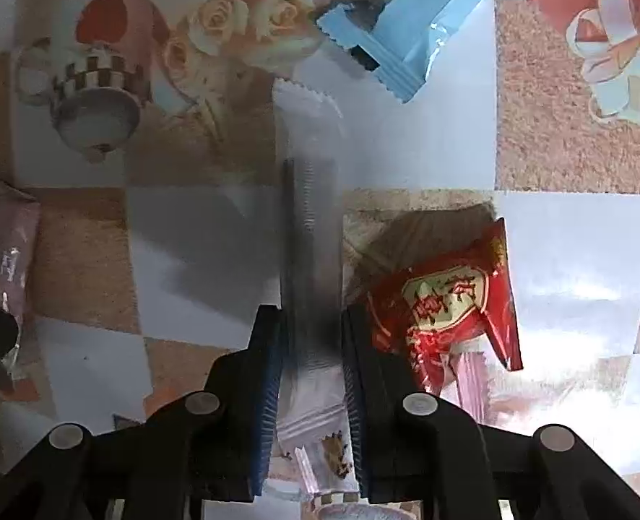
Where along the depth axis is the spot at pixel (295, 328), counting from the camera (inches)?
About 4.8 in from the camera.
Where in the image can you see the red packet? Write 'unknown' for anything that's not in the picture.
(452, 302)
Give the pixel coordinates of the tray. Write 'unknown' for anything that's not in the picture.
unknown
